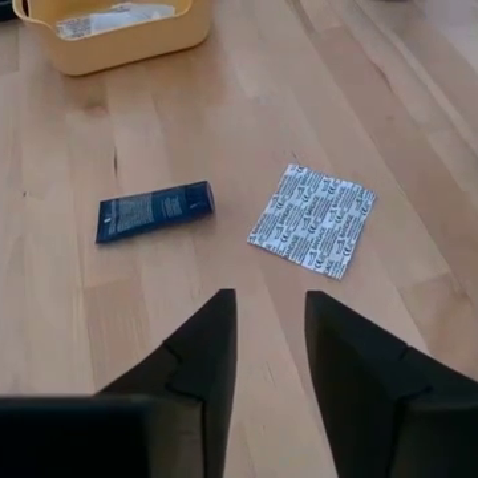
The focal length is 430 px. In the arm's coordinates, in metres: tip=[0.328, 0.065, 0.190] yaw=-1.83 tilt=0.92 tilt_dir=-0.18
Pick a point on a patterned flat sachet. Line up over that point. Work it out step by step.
Patterned flat sachet: at (314, 219)
Going straight down, the gripper lands at: (280, 429)
Gap right in the picture ≈ 0.036 m
Gap up in the picture ≈ 0.163 m
Picture right, in the arm's axes = (cos(yaw), sin(yaw)) = (cos(-1.83), sin(-1.83)) = (-0.256, -0.967)
Picture up, in the arm's axes = (-sin(yaw), cos(yaw)) = (0.967, -0.256)
Move = gap right × picture right + gap up × picture up = 0.036 × (-0.256, -0.967) + 0.163 × (0.967, -0.256) = (0.148, -0.077) m
New position = tip + move = (0.328, 0.065) + (0.148, -0.077) = (0.476, -0.012) m
Distance to move = √(0.148² + (-0.077)²) = 0.167 m
Already lined up (within 0.02 m)? 0.167 ≥ 0.02, so no
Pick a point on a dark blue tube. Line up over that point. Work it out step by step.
Dark blue tube: at (154, 211)
Going straight down, the gripper lands at: (280, 429)
Gap right in the picture ≈ -0.095 m
Gap up in the picture ≈ 0.163 m
Picture right, in the arm's axes = (cos(yaw), sin(yaw)) = (cos(-1.83), sin(-1.83)) = (-0.256, -0.967)
Picture up, in the arm's axes = (-sin(yaw), cos(yaw)) = (0.967, -0.256)
Move = gap right × picture right + gap up × picture up = -0.095 × (-0.256, -0.967) + 0.163 × (0.967, -0.256) = (0.182, 0.050) m
New position = tip + move = (0.328, 0.065) + (0.182, 0.050) = (0.510, 0.115) m
Distance to move = √(0.182² + 0.050²) = 0.189 m
Already lined up (within 0.02 m)? 0.189 ≥ 0.02, so no
